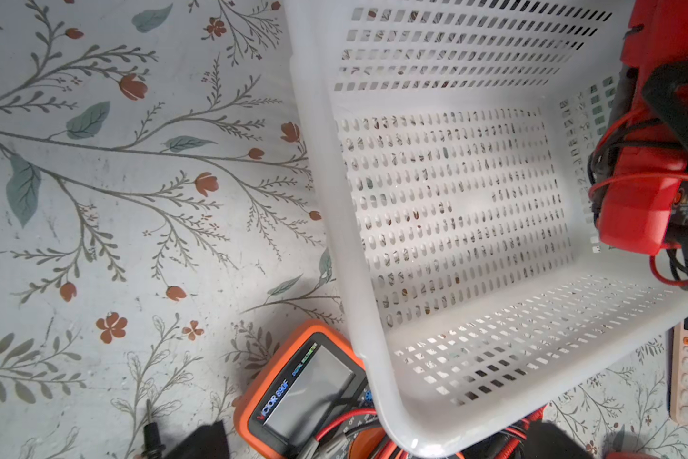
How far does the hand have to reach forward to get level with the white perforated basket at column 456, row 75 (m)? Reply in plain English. Moving straight along its axis, the tool tip reaches the level of the white perforated basket at column 456, row 75 after 0.254 m.
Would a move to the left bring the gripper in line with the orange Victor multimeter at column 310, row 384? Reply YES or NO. YES
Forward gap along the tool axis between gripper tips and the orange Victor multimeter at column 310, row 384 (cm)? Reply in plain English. The forward distance from the fingertips along the approach axis to the orange Victor multimeter at column 310, row 384 is 8.8 cm.
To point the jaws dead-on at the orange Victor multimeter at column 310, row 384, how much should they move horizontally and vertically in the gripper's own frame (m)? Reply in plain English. The sideways and vertical offset from the gripper's axis to the orange Victor multimeter at column 310, row 384 is 0.039 m to the left and 0.073 m down.
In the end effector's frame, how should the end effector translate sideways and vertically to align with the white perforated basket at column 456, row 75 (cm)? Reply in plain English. The alignment correction needed for the white perforated basket at column 456, row 75 in the gripper frame is 7.4 cm to the right and 9.5 cm up.
